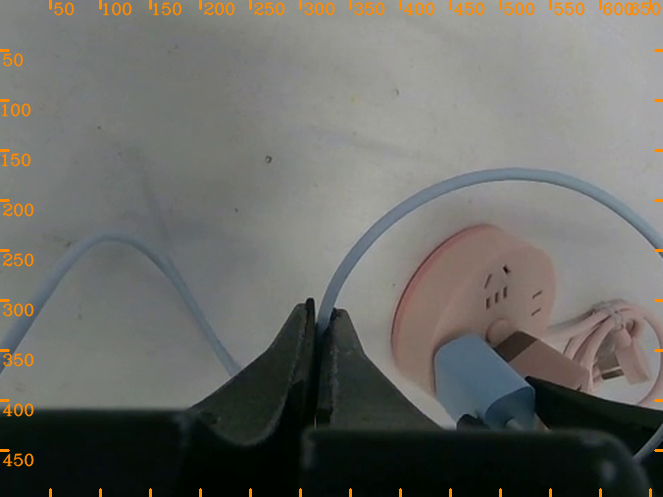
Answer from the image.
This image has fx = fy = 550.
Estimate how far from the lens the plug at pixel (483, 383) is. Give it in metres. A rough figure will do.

That's 0.24 m.

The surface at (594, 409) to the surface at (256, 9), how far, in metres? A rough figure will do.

Best guess: 0.20 m.

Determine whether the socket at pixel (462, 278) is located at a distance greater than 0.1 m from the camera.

Yes.

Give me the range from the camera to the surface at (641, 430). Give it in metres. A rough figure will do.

Roughly 0.20 m from the viewpoint.

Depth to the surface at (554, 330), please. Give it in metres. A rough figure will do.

Approximately 0.39 m.

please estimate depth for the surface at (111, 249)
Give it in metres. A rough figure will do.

0.19 m from the camera.

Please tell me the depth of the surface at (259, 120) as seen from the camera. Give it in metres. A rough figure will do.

Depth: 0.20 m.

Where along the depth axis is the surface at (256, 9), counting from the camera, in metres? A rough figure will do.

I'd say 0.19 m.

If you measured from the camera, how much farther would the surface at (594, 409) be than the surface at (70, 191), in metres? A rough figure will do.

Close to 0.04 m.

